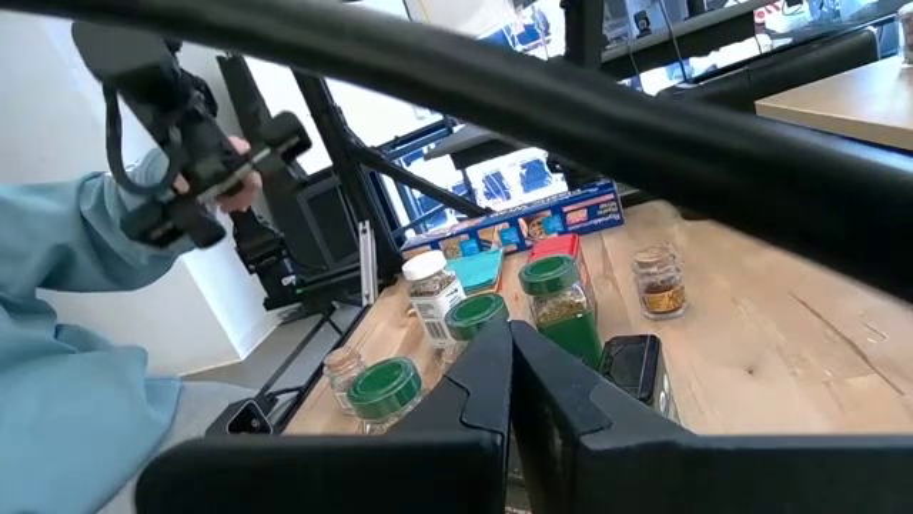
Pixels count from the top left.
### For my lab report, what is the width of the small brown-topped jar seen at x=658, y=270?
~0.039 m

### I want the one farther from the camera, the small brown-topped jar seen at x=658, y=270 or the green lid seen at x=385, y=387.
the small brown-topped jar

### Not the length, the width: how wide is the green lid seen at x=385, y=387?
~0.042 m

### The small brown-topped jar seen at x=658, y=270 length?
~0.066 m

